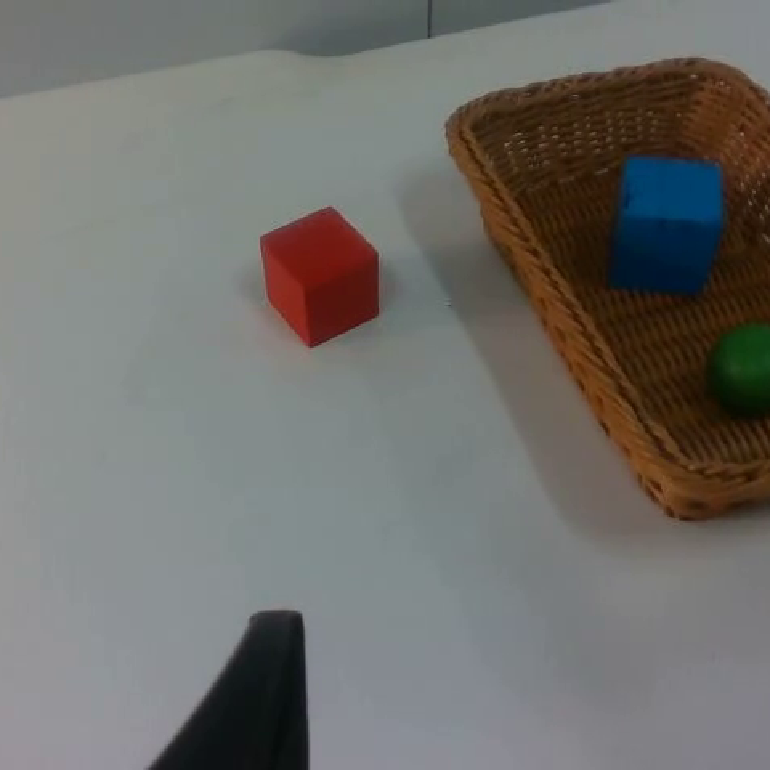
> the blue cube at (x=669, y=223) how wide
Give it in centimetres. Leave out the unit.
5.2
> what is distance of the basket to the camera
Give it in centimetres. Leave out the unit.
59.6
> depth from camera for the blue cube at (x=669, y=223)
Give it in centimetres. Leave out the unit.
50.6
